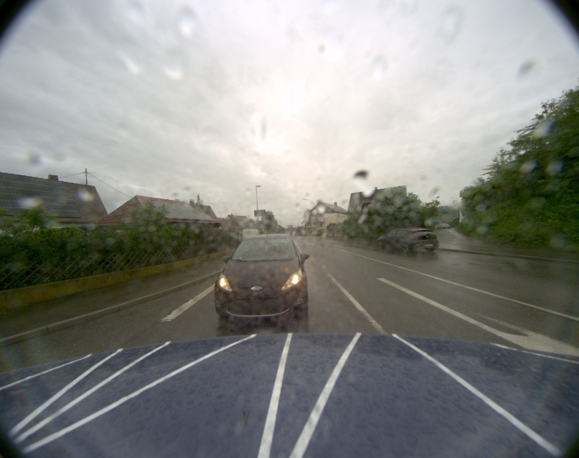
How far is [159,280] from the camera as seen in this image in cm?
728

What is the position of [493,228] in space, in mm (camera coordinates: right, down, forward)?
(14466, -183, 14481)

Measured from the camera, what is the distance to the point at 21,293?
462 cm

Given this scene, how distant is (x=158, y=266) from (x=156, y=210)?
16.6 ft

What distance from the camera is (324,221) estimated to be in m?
69.5

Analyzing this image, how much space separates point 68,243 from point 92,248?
512 millimetres

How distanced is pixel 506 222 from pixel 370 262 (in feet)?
38.9

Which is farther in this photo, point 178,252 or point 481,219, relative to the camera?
point 481,219

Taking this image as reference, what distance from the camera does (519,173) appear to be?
14.4 meters

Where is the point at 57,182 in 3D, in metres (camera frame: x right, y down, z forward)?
(-25.97, -5.39, 22.62)

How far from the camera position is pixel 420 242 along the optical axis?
35.3 ft

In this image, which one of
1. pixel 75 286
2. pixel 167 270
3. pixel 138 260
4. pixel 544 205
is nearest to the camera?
pixel 75 286

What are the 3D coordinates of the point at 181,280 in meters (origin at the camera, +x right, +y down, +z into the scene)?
(-3.81, 1.70, 7.08)

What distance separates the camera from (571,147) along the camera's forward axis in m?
9.75

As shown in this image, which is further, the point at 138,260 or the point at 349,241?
the point at 349,241

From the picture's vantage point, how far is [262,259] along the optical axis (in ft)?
17.8

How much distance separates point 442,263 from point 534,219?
8537 millimetres

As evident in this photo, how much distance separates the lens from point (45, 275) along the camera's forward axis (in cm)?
494

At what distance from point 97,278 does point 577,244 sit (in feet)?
62.3

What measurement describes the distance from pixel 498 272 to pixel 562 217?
26.8 ft

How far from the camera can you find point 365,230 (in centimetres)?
2504

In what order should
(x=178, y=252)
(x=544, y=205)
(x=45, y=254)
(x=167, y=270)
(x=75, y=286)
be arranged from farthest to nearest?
(x=544, y=205) > (x=178, y=252) > (x=167, y=270) > (x=75, y=286) > (x=45, y=254)

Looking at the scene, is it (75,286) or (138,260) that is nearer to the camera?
(75,286)
